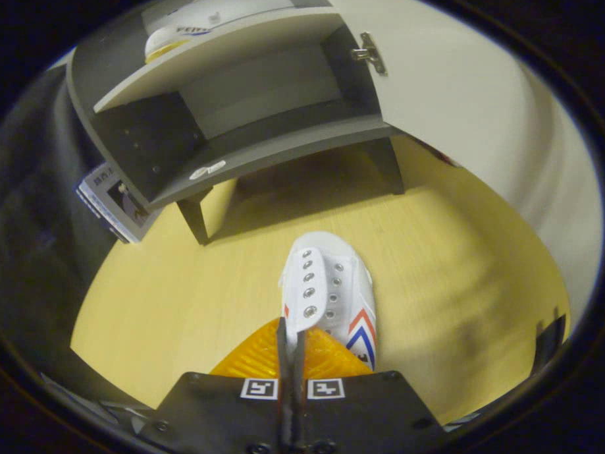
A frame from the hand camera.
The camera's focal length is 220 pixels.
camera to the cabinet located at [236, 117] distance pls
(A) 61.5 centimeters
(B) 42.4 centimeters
B
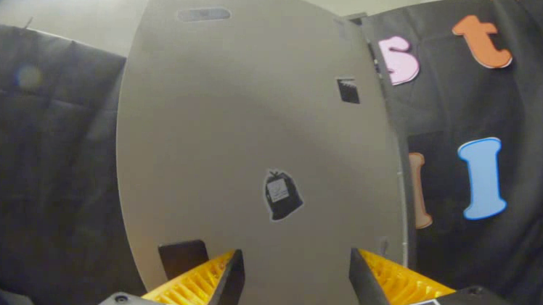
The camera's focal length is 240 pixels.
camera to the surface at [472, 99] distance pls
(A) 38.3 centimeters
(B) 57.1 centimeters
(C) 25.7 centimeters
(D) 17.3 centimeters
B
